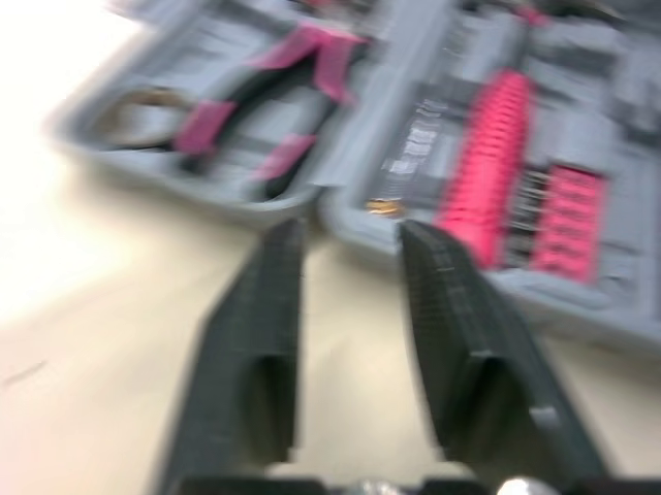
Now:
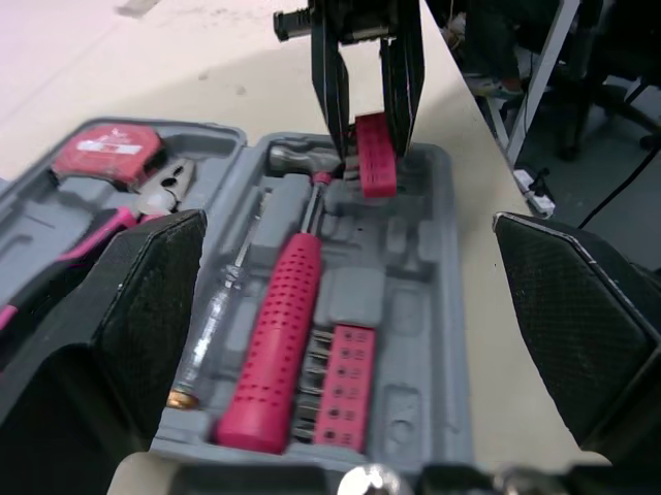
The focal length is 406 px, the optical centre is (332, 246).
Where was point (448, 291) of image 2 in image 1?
out of view
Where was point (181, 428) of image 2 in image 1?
[389, 234]
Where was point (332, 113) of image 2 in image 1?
out of view
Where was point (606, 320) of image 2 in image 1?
on the gripper
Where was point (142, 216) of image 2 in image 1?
[323, 37]
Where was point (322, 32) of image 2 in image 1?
out of view
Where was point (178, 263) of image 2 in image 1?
on the gripper
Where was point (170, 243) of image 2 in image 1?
on the gripper
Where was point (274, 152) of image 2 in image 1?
out of view
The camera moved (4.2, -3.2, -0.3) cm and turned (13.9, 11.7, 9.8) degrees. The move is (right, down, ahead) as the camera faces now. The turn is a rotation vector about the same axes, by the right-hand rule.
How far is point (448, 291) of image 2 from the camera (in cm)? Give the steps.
In image 1: out of view, so can't triangulate
Depth ≈ 16.9 cm
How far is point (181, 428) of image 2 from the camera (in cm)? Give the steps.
In image 1: (389, 234)
Lens distortion: small
Without the rotation = (389, 234) rotated by (-13.9, -11.7, -9.8) degrees = (312, 331)
Shift in x = 312 - 181 = 131 px
Pixels from centre = 312 - 332 = -20 px
Depth = (focal length × move right - pixels from centre × move ahead) / shift = (406 × 4.2 - (-20) × (-0.3)) / 131 = (1705.2 - 6) / 131 = 1699.2 / 131 = 13.0 cm
